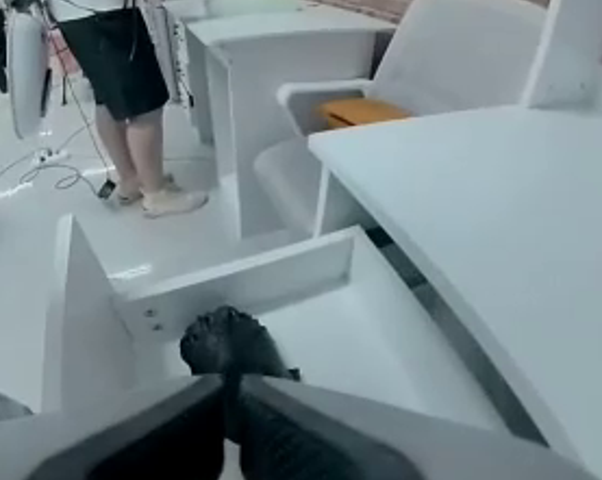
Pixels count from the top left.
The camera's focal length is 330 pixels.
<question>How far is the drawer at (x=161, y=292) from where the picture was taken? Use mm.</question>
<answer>Close to 316 mm.</answer>
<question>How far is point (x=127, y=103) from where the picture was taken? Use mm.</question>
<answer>Close to 881 mm.</answer>
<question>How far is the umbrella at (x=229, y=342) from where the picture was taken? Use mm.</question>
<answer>Close to 291 mm.</answer>
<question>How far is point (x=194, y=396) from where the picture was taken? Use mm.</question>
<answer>Close to 87 mm.</answer>
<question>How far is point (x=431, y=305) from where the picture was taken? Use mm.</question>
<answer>Close to 362 mm.</answer>
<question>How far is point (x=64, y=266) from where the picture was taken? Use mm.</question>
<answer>Close to 204 mm.</answer>
